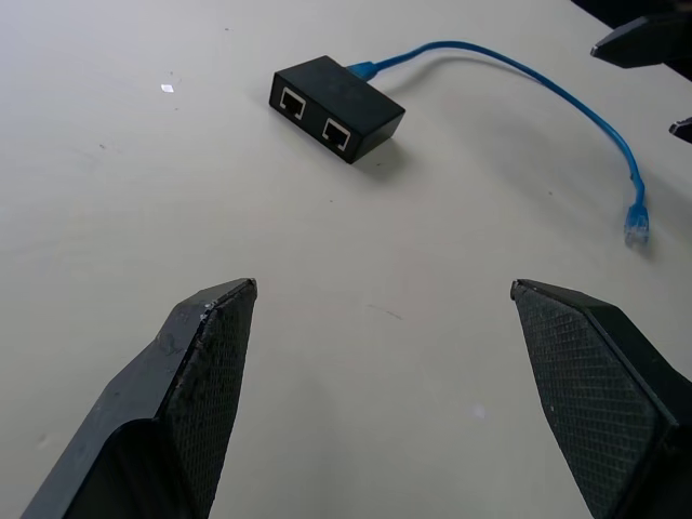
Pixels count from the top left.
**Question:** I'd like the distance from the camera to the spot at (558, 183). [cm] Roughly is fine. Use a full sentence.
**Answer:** The spot at (558, 183) appears at a camera distance of 26 centimetres.

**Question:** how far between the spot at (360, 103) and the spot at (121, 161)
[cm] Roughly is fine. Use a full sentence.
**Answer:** A straight line from the spot at (360, 103) to the spot at (121, 161) would be 11 centimetres long.

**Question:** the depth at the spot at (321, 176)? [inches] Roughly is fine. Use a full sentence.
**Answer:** From where the picture was taken, the spot at (321, 176) is about 8 inches away.

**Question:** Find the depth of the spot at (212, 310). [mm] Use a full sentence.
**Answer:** The spot at (212, 310) sits 76 millimetres from the camera.

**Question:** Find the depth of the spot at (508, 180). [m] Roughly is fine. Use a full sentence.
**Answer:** In this image, the depth of the spot at (508, 180) is roughly 0.25 metres.

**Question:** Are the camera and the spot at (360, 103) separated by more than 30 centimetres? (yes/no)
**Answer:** No.

